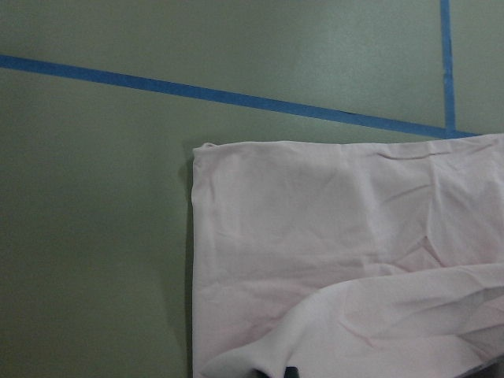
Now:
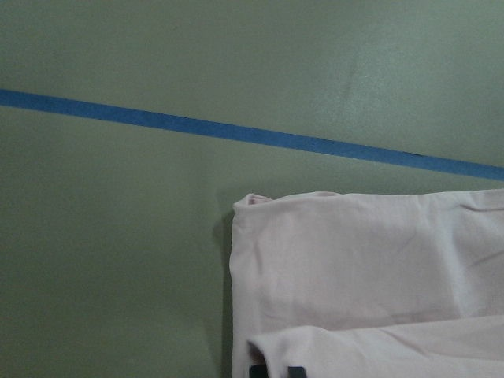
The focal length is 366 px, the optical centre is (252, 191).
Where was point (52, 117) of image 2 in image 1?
[49, 79]
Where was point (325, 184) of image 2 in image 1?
[272, 135]
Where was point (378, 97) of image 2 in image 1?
[318, 66]
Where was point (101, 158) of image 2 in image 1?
[89, 112]
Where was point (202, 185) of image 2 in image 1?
[172, 134]
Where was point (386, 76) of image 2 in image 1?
[326, 50]
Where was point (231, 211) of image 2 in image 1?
[192, 155]
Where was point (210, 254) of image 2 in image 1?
[178, 188]
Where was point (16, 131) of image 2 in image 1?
[19, 89]
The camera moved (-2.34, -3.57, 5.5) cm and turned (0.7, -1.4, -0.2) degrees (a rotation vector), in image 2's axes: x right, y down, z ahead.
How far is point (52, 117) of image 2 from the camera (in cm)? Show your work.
In image 1: (49, 79)
Lens distortion: small
Without the rotation = (49, 79) rotated by (-0.7, 1.4, 0.2) degrees = (62, 85)
Shift in y = 85 − 117 = -32 px
Pixels from centre = 85 − 191 = -106 px
Depth = (focal length × move down − pixels from centre × move ahead) / shift = (366 × (-3.57) − (-106) × 5.5) / (-32) = (-1306.62 − (-583)) / (-32) = -723.62 / (-32) = 22.6 cm
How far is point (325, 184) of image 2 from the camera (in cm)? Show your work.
In image 1: (272, 135)
Lens distortion: small
Without the rotation = (272, 135) rotated by (-0.7, 1.4, 0.2) degrees = (281, 140)
Shift in x = 281 − 325 = -44 px
Pixels from centre = 281 − 252 = 29 px
Depth = (focal length × move right − pixels from centre × move ahead) / shift = (366 × (-2.34) − 29 × 5.5) / (-44) = (-856.44 − 159.5) / (-44) = -1015.94 / (-44) = 23.1 cm
